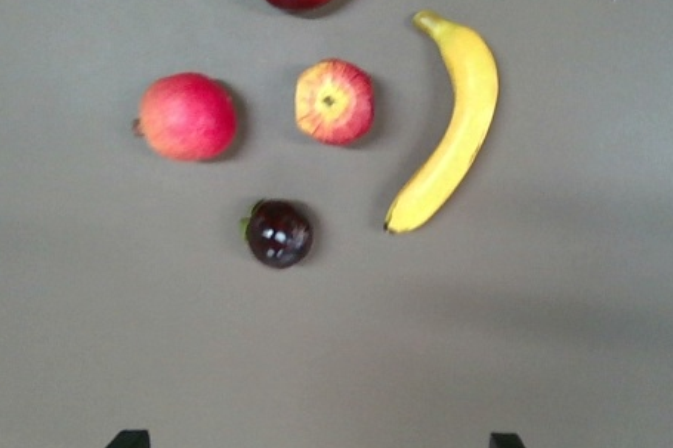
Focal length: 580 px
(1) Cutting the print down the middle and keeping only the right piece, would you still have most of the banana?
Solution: yes
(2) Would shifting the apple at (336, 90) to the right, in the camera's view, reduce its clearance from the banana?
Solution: yes
